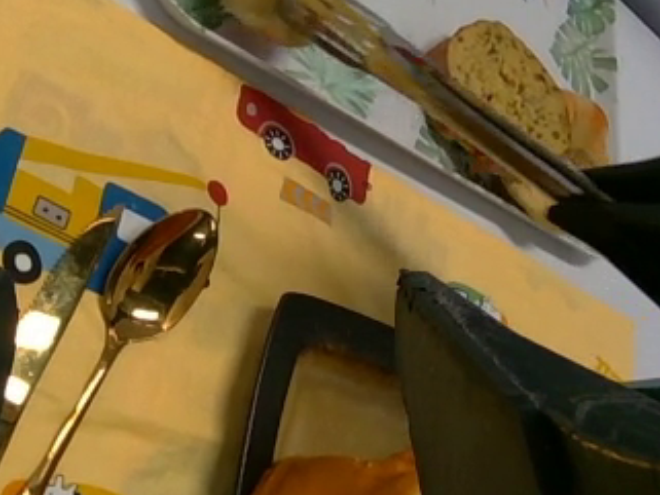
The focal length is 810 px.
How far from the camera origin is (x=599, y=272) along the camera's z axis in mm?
661

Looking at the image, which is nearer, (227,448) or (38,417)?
(38,417)

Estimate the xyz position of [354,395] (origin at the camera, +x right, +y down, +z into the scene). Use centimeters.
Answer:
(1.2, 7.8, 43.9)

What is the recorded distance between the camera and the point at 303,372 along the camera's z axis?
413 mm

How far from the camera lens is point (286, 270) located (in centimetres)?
43.0

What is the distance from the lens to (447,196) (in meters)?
0.542

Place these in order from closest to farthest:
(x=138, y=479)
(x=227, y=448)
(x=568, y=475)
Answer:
(x=568, y=475) → (x=138, y=479) → (x=227, y=448)

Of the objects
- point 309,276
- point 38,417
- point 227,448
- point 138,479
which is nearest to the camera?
point 38,417

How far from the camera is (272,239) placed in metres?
0.426

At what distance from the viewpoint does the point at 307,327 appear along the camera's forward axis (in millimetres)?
403

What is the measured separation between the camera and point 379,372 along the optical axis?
44.4 centimetres

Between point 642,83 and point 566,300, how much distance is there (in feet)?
0.954

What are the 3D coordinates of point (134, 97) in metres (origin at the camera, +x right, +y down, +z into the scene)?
(-0.095, -0.073, 0.381)

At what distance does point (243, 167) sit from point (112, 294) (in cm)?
11.0

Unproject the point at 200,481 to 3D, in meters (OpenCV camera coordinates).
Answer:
(-0.060, 0.107, 0.371)

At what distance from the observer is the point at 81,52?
365 mm

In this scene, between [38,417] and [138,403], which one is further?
[138,403]

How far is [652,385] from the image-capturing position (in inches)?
20.91

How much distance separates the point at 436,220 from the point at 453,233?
17 millimetres

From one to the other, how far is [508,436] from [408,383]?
5.1 cm

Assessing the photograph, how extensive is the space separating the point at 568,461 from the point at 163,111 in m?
0.342

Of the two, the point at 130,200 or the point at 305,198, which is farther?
the point at 305,198

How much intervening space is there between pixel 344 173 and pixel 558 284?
22.2cm
